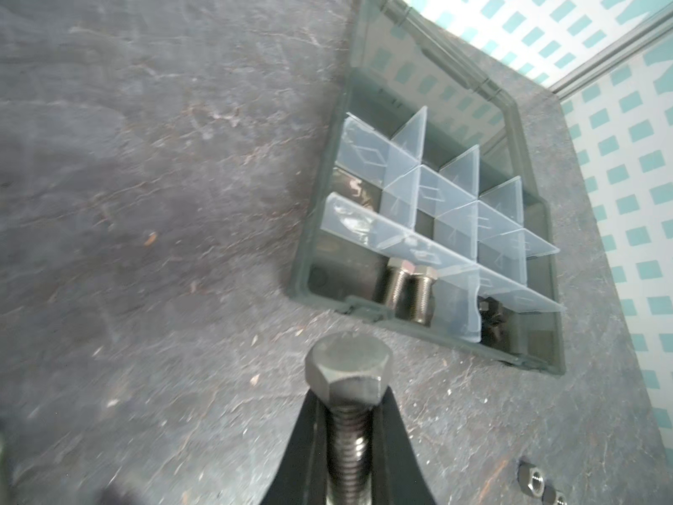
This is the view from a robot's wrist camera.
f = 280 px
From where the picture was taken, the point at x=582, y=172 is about 588 millimetres away.
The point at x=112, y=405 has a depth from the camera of 166 millimetres.
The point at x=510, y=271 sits 289 millimetres from the camera.
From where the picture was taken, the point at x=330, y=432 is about 74 millimetres away.
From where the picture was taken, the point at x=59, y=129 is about 181 millimetres away.
